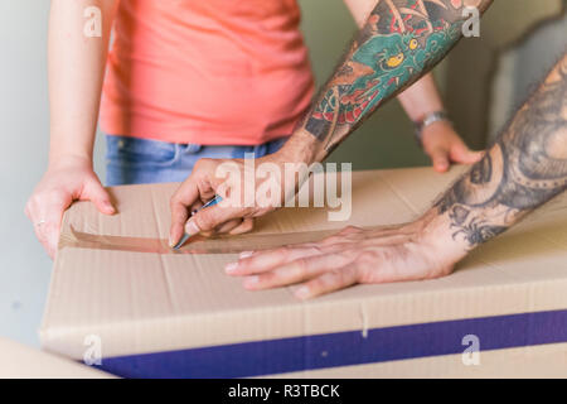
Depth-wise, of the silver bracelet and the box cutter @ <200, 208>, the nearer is the box cutter.
